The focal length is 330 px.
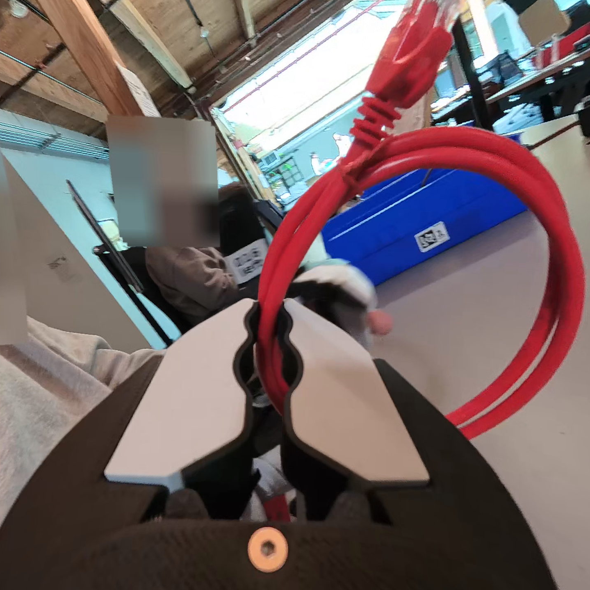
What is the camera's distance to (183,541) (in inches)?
1.84

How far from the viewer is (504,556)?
0.053 m

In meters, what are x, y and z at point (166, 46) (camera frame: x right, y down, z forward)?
(-1.829, -3.384, 4.741)

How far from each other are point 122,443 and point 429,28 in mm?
119

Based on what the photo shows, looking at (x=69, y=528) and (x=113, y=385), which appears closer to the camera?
(x=69, y=528)

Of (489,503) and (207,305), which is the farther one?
(207,305)

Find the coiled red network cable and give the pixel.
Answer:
[515, 268]

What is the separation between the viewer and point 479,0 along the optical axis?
17.406 ft

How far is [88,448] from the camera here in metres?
0.063

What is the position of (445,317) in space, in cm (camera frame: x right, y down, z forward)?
(15.6, 2.8, 36.7)

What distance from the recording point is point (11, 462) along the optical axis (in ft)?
0.721

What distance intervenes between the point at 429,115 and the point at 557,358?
1247mm

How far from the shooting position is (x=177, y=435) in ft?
0.224

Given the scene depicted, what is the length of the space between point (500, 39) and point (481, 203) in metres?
6.407

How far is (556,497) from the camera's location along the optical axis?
0.168 m

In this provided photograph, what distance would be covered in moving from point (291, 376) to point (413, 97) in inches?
3.33

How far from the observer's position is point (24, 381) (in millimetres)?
289

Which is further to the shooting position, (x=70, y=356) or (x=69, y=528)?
(x=70, y=356)
